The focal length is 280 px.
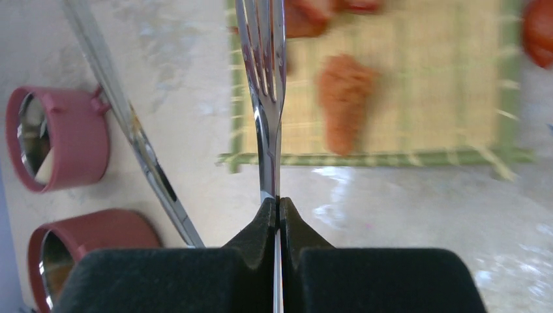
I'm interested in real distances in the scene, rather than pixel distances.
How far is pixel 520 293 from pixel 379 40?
0.197 metres

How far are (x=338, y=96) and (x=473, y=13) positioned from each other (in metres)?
0.096

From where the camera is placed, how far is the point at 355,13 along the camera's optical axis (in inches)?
8.03

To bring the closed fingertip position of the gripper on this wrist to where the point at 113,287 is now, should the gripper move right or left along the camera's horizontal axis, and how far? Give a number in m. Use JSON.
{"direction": "left", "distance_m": 0.017}

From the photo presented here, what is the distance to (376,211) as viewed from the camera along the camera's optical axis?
226mm

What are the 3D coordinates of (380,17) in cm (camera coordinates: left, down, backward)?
(-7.1, -10.3, -20.3)

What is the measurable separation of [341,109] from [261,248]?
0.448ft

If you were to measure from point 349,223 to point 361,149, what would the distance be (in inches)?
2.56

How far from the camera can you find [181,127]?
12.76 inches

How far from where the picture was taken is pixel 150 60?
33.7cm

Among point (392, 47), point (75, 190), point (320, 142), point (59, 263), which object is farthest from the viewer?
point (75, 190)

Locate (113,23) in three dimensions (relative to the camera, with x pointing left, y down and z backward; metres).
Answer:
(0.219, -0.178, -0.366)

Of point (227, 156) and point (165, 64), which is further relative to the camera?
point (165, 64)

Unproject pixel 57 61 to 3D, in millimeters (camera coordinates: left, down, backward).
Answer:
(357, -158, -446)

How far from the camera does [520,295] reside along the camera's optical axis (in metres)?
0.186

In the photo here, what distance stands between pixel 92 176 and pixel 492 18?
467 millimetres

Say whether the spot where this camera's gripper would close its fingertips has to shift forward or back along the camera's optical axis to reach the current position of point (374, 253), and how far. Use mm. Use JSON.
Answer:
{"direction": "back", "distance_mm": 114}

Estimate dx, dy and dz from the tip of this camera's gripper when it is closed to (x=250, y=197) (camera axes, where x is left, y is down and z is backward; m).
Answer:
(0.030, 0.012, -0.139)

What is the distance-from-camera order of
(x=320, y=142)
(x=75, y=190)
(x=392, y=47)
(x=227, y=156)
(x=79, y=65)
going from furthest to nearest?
1. (x=75, y=190)
2. (x=79, y=65)
3. (x=227, y=156)
4. (x=320, y=142)
5. (x=392, y=47)

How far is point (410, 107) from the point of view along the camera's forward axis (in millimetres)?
198

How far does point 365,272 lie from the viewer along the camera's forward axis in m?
0.033

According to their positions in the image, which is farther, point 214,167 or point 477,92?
point 214,167

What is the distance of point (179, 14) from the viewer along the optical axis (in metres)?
0.307

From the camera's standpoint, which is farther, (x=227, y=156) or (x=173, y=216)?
(x=173, y=216)

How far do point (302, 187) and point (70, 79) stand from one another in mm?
414

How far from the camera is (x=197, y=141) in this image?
31.4 cm

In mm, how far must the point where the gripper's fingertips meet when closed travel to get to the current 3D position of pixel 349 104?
93
